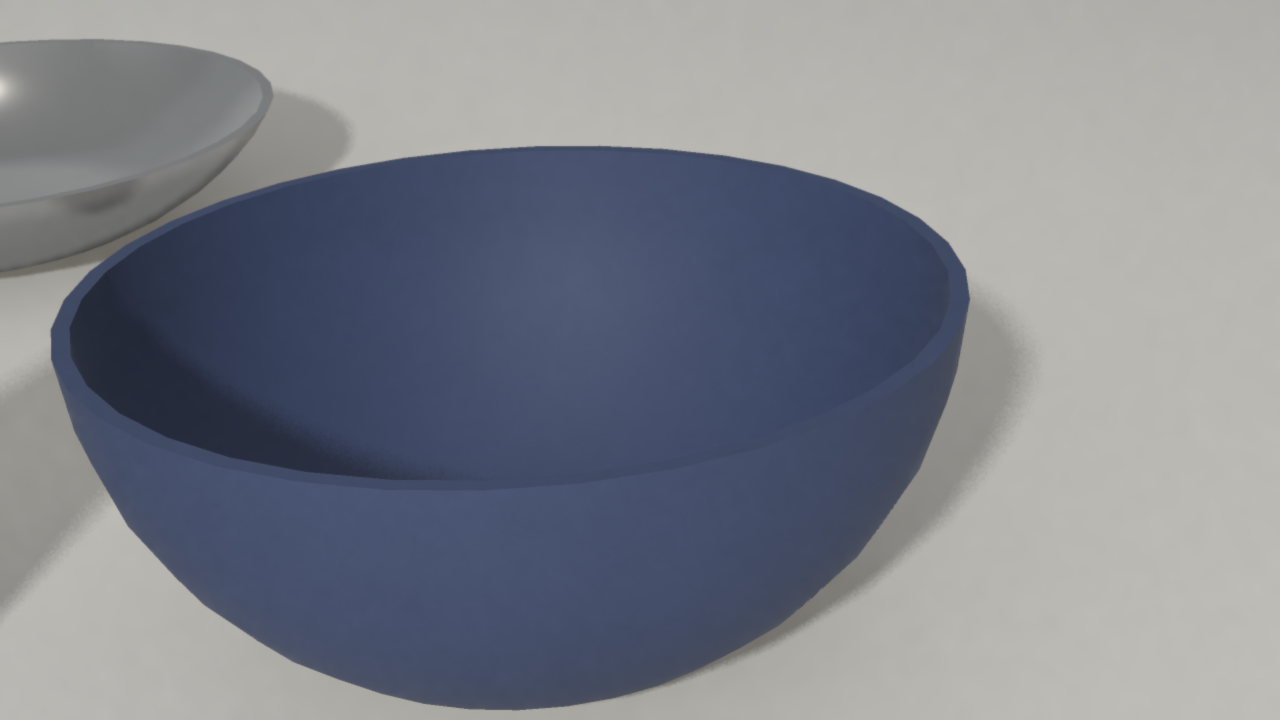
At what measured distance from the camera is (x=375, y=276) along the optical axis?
41.6 cm

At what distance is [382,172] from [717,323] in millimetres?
72

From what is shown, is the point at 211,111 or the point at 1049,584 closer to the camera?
the point at 1049,584

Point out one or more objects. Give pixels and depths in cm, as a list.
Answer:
- bowl (510, 378): 42.0 cm

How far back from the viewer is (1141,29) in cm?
71.8

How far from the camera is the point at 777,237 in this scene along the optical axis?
40.5 centimetres

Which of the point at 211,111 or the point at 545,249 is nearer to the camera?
the point at 545,249

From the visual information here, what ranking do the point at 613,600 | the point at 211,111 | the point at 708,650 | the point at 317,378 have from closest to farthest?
the point at 613,600 < the point at 708,650 < the point at 317,378 < the point at 211,111

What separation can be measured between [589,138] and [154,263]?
263 millimetres

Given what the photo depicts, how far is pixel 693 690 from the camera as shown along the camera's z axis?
1.146 feet

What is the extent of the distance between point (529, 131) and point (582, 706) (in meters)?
0.318

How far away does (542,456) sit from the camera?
41.4cm

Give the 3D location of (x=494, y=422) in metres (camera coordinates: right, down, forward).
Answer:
(-0.029, 0.012, 0.417)

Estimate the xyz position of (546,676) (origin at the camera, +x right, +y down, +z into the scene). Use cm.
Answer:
(-1.4, 4.7, 31.2)

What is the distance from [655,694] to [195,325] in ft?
0.367

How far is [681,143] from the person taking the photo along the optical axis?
62.1cm

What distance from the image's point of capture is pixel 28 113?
24.61 inches

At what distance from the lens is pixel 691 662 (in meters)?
0.324
